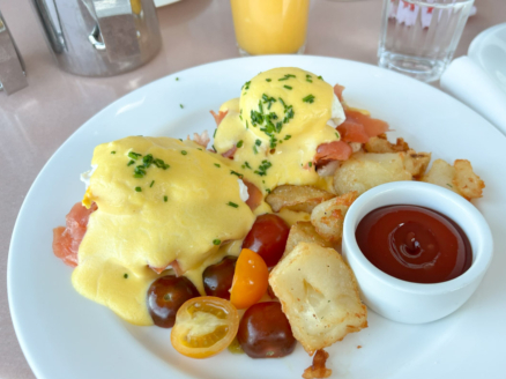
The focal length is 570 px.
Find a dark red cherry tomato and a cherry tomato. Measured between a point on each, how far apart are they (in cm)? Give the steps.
Dark red cherry tomato: at (266, 332), depth ~ 24.8 cm
Cherry tomato: at (205, 327), depth ~ 24.8 cm
Difference in the image plane ~ 2.7 cm
Depth difference = 24.8 - 24.8 = 0.0 cm
Straight-line distance = sqrt(difference in the image plane**2 + depth difference**2) = sqrt(2.7**2 + 0.0**2) = 2.7 cm
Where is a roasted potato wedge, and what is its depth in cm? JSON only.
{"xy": [318, 296], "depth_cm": 25.0}
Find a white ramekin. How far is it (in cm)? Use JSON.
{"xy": [409, 292], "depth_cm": 23.6}
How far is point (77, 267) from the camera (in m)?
0.265
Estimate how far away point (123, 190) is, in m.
0.265
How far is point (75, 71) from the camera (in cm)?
39.6
